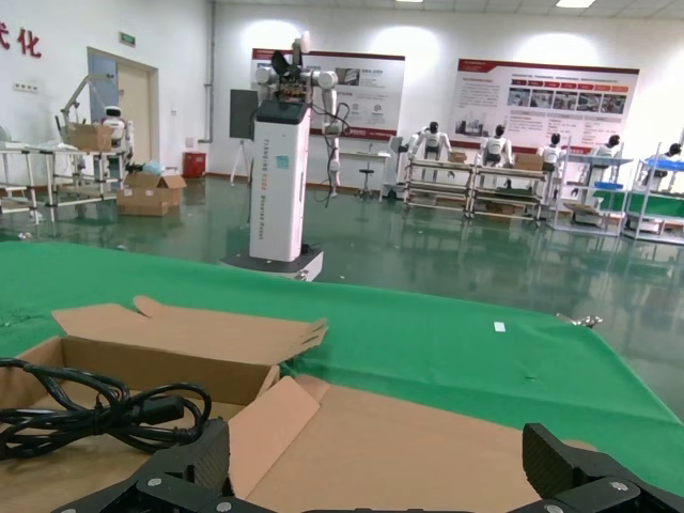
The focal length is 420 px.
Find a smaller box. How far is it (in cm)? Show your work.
Location: (89, 138)
Edges: (89, 151), (91, 124)
Size in pixels = sqrt((91 - 89)**2 + (151 - 124)**2) = 27 px
Actual size ~ 29.6 cm
Depth = focal length * actual size / size in pixels = 420 * 29.6 / 27 = 460.4 cm
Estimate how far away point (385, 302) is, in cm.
75.4
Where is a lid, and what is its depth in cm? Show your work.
Location: (233, 337)
Edges: (55, 311), (316, 345)
Size in pixels = sqrt((316 - 55)**2 + (345 - 311)**2) = 263 px
Actual size ~ 32.2 cm
Depth = focal length * actual size / size in pixels = 420 * 32.2 / 263 = 51.4 cm
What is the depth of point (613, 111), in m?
6.060
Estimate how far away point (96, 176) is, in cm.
511.9
